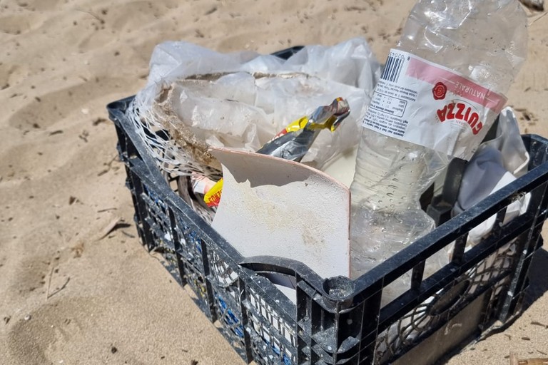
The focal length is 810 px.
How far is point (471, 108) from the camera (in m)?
0.59
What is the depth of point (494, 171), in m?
0.64
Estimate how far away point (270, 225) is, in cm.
57.3
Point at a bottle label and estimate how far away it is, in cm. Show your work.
Pixel: (432, 106)
Edges: (374, 88), (491, 123)
Size in pixels = √((491 - 374)² + (123 - 88)²) = 122 px
Actual size ≈ 8.8 cm
Depth = focal length × actual size / size in pixels = 810 × 8.8 / 122 = 58.4 cm
